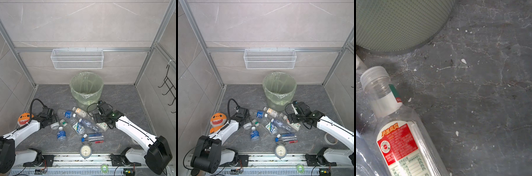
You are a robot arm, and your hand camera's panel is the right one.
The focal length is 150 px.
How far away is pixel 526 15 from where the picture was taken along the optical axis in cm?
28.4

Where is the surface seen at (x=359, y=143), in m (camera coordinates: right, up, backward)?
(-0.111, -0.069, -0.172)

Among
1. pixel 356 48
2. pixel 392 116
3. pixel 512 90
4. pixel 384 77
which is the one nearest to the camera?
pixel 392 116

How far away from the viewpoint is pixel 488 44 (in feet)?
0.867

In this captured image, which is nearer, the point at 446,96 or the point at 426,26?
the point at 426,26

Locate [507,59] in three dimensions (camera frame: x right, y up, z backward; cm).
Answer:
(9.2, 4.0, -26.5)

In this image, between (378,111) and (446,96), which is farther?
(446,96)

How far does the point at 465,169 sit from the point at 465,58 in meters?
0.157

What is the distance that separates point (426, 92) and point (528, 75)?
0.157 meters

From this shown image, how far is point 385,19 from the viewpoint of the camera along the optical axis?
0.487ft

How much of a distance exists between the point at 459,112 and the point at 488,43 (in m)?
0.112

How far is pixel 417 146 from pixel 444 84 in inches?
4.26

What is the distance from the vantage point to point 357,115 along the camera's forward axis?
0.206 metres

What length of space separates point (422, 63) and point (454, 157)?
5.61 inches

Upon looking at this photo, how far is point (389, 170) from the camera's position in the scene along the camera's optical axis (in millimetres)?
152

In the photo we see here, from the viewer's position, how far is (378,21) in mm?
149

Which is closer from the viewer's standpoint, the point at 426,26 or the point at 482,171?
the point at 426,26

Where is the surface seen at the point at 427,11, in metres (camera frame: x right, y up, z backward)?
(-0.019, 0.078, -0.169)

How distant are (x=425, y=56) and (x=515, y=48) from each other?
14.0cm

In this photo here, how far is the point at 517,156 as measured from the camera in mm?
242

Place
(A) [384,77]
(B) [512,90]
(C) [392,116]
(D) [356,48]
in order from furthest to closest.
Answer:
(B) [512,90] → (D) [356,48] → (A) [384,77] → (C) [392,116]

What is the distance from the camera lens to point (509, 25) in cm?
27.6

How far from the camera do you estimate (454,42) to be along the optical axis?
25.5cm
